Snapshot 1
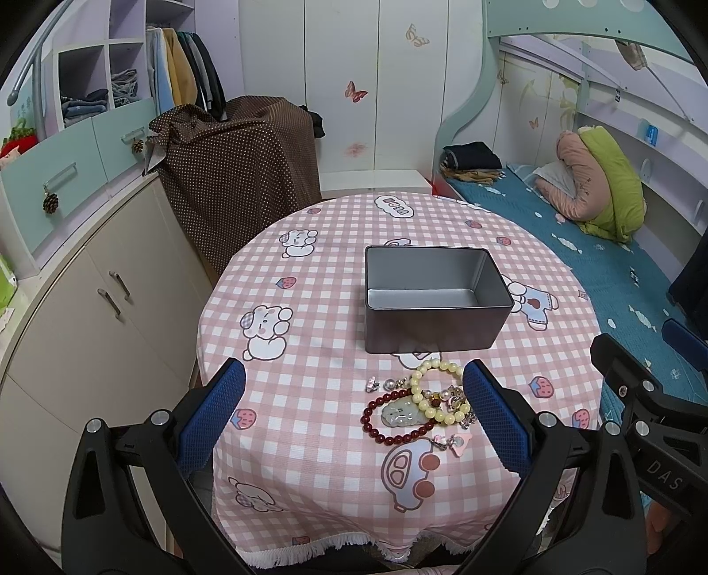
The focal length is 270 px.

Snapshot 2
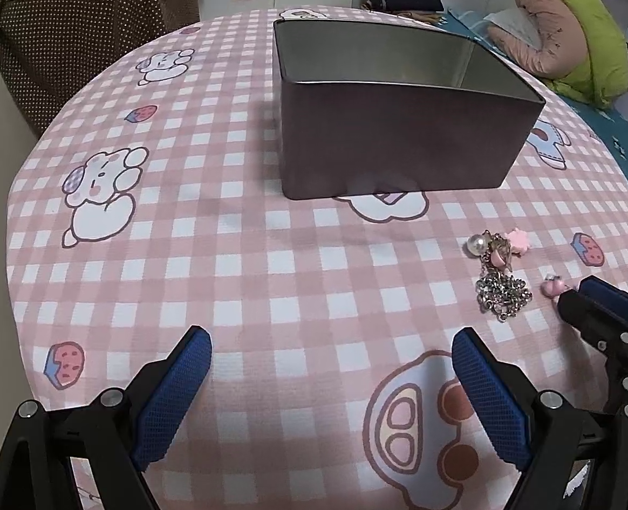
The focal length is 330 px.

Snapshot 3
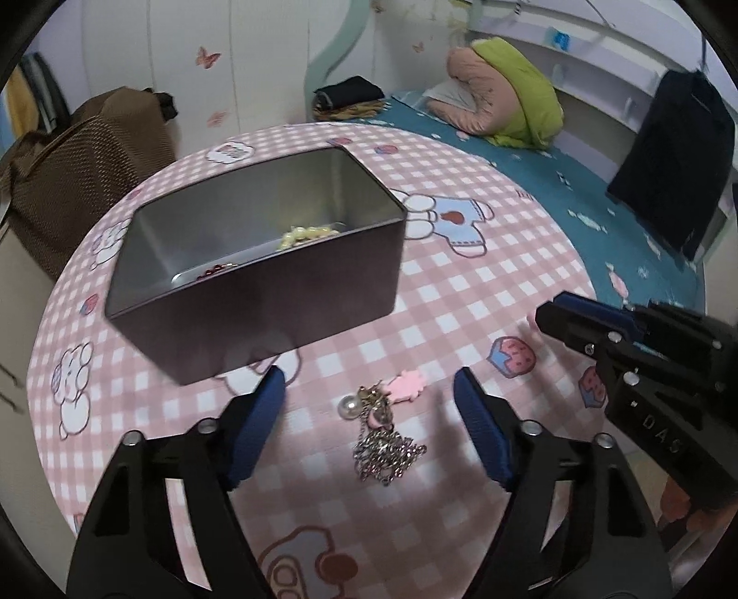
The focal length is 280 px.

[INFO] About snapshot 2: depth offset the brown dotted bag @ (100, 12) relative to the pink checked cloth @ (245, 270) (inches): 12.5
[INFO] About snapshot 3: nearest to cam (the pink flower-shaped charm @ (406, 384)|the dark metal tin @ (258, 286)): dark metal tin
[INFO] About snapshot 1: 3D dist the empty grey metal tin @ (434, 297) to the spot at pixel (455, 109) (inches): 60.0
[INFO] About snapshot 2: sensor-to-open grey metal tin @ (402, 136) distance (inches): 5.7
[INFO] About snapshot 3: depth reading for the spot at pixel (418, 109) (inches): 52.7
